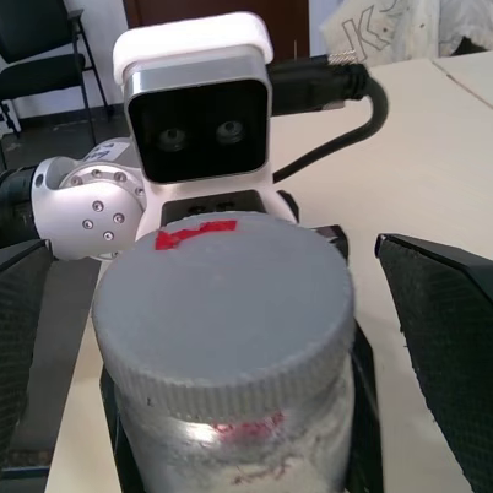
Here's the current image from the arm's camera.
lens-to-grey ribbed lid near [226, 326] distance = 0.08 metres
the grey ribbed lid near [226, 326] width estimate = 0.04 metres
